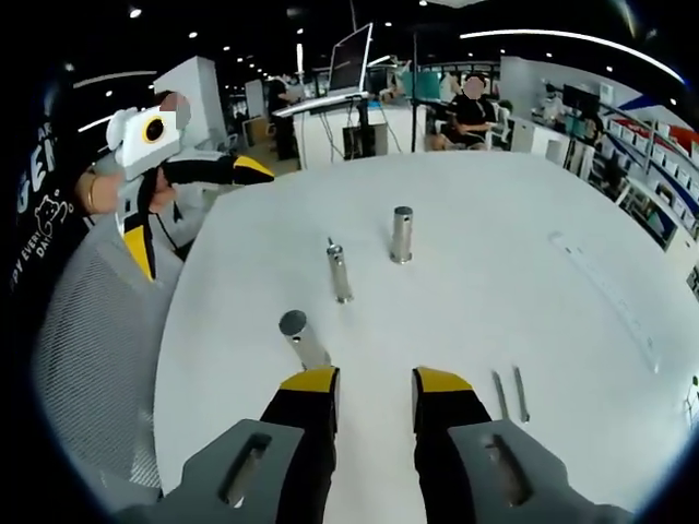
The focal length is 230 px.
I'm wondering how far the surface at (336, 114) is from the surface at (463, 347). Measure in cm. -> 199.0 cm.
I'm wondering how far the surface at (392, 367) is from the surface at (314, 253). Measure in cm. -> 17.1 cm.
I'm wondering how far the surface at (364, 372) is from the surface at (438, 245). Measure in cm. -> 18.4 cm.
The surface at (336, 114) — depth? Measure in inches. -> 63.8 in.
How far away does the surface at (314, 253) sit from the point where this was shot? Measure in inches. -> 11.3 in.
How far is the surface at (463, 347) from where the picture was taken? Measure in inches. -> 7.1 in.
